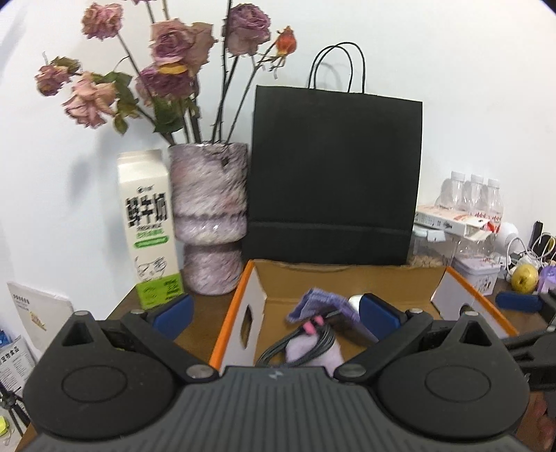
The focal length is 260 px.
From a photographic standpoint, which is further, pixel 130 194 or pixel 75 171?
pixel 75 171

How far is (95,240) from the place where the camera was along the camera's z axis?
0.507m

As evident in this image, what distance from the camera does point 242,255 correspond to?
42.4 cm

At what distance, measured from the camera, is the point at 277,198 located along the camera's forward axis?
0.365 m

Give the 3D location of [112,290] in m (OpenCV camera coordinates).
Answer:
(-0.414, 0.148, 0.547)

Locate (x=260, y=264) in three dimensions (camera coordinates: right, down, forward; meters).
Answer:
(-0.024, 0.047, 0.377)

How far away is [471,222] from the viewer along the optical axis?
1.077 feet

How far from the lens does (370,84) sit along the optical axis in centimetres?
40.7

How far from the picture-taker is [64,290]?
556mm

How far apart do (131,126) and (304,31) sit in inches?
15.20

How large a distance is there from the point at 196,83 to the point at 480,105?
58.3 cm

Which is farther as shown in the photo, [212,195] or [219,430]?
[212,195]

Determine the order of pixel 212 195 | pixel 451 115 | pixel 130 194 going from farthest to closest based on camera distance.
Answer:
1. pixel 451 115
2. pixel 212 195
3. pixel 130 194

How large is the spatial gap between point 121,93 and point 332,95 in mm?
312

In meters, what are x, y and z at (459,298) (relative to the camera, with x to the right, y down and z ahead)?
(0.274, 0.099, 0.309)

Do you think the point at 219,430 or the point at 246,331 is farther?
the point at 246,331

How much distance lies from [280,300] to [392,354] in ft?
1.101

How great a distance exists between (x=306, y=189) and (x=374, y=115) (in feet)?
0.485

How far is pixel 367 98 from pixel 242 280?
30.4 cm

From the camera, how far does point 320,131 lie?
33.8 cm

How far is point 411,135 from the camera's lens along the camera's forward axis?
320 millimetres

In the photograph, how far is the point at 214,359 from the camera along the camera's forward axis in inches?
7.33

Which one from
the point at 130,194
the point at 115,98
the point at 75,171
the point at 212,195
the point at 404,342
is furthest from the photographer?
the point at 75,171
